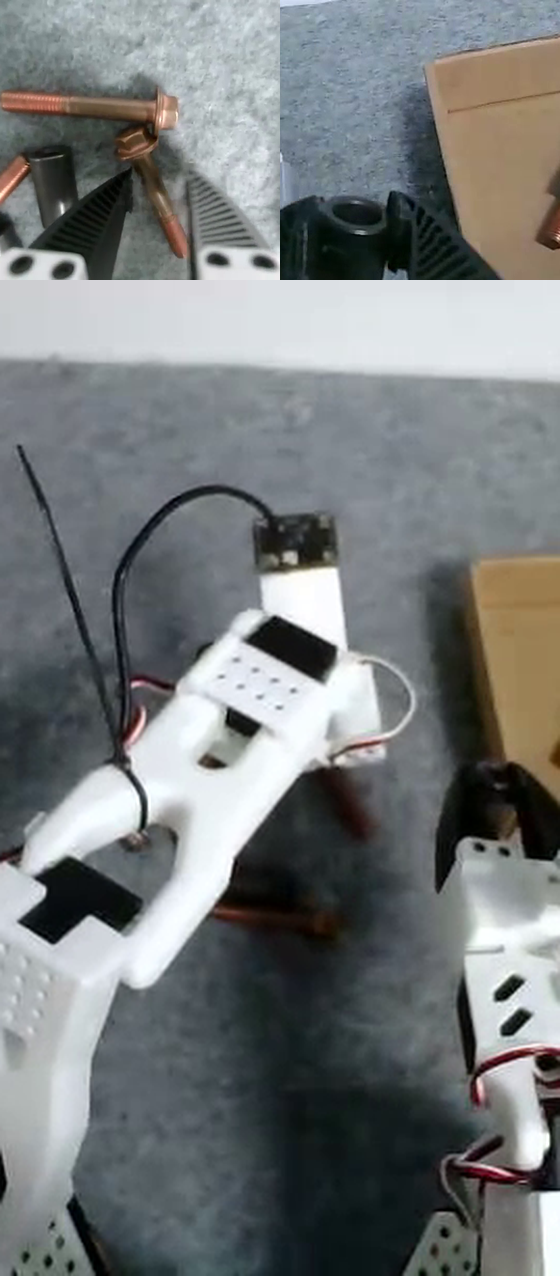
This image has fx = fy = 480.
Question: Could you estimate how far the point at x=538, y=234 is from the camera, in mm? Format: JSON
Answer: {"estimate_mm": 235}

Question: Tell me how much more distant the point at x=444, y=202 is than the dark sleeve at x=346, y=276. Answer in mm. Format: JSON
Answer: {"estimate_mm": 139}

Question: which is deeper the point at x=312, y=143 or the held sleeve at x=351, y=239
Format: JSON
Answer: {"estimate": "point at x=312, y=143"}

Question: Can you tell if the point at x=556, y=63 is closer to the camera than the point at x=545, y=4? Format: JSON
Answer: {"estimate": true}

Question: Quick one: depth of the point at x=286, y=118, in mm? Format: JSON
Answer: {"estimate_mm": 324}

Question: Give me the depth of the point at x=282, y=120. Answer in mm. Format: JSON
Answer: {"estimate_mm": 324}

